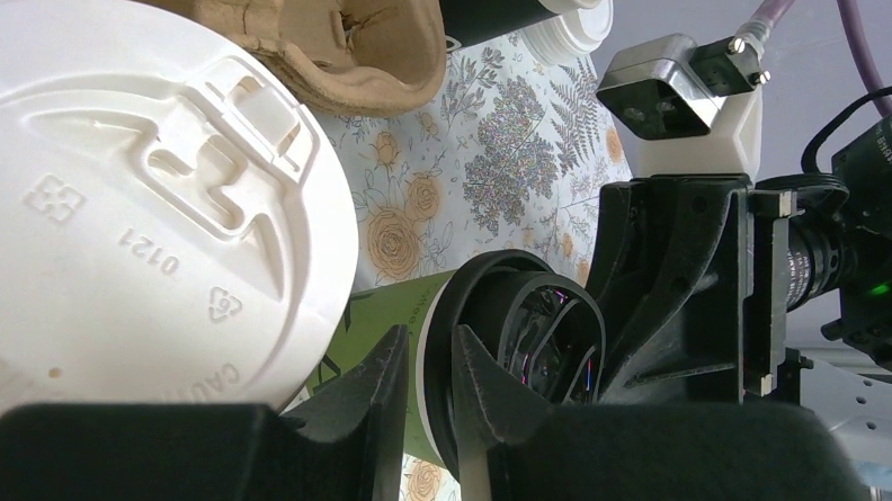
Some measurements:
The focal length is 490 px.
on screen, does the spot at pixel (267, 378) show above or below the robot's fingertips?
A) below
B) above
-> A
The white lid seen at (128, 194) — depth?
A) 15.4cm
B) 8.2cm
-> B
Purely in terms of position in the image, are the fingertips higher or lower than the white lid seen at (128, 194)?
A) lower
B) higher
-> A
